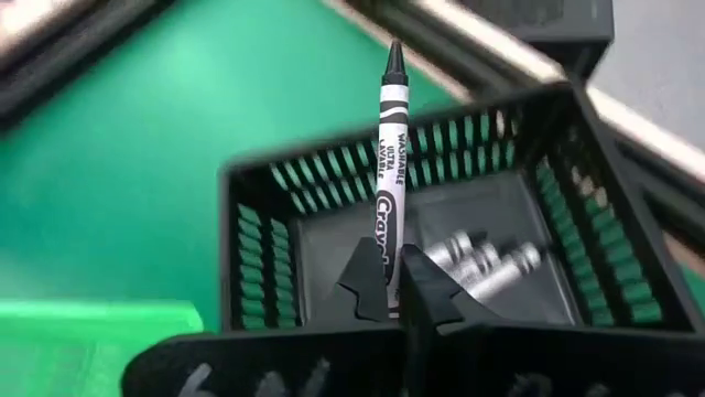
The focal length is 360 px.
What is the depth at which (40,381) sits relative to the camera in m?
0.169

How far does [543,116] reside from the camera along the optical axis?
6.15 inches

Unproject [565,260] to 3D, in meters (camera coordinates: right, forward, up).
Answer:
(0.093, 0.157, -0.027)

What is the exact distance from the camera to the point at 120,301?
0.680 feet

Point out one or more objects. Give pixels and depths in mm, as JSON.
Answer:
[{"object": "black crayon", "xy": [391, 145], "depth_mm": 112}, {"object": "black bin", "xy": [617, 222], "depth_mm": 129}]

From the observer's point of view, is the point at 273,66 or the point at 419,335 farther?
the point at 273,66

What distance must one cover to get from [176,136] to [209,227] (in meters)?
0.078

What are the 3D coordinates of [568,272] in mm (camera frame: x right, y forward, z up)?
(94, 156, -32)

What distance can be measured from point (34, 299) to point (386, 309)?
0.861 ft

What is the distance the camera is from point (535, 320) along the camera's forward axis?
15.5cm

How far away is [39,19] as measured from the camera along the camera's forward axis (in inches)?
12.33

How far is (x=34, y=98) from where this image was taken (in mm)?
284

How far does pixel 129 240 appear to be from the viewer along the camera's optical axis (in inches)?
8.76

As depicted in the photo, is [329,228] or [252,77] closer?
[329,228]

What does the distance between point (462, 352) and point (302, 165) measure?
134 millimetres

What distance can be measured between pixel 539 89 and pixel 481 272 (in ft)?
0.268

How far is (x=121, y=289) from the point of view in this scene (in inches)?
8.33
